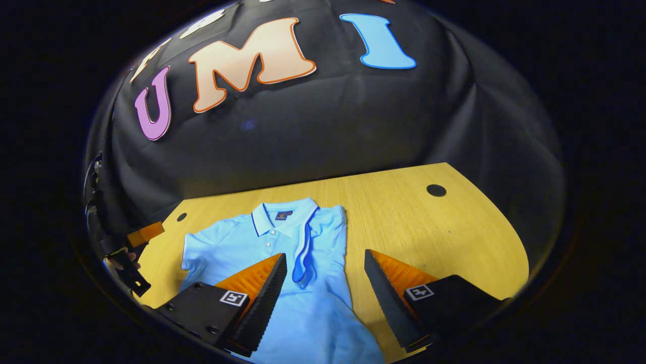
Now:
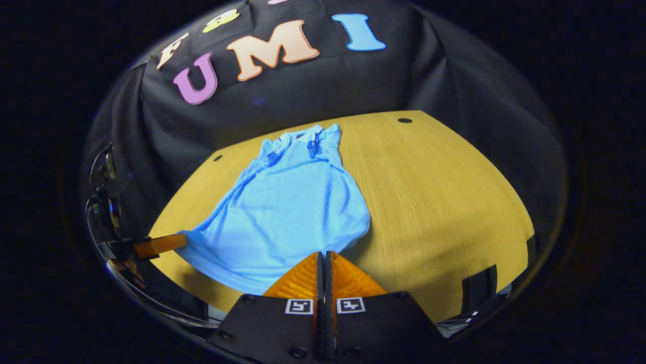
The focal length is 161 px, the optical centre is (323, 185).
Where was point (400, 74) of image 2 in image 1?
[432, 110]
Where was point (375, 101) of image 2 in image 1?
[395, 151]
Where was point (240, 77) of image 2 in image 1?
[197, 106]
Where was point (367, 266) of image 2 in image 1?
out of view
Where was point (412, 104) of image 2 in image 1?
[438, 152]
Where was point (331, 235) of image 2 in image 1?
out of view
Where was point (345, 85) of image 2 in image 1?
[355, 125]
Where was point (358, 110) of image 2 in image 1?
[369, 165]
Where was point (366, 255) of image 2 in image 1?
out of view
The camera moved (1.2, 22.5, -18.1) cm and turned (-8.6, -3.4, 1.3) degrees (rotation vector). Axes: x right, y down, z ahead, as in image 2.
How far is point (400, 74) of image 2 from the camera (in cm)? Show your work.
In image 1: (432, 110)
Lens distortion: too large to triangulate
Estimated depth ≈ 47.3 cm
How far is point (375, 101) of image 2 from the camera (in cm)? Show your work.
In image 1: (395, 151)
Lens distortion: too large to triangulate
Estimated depth ≈ 58.1 cm
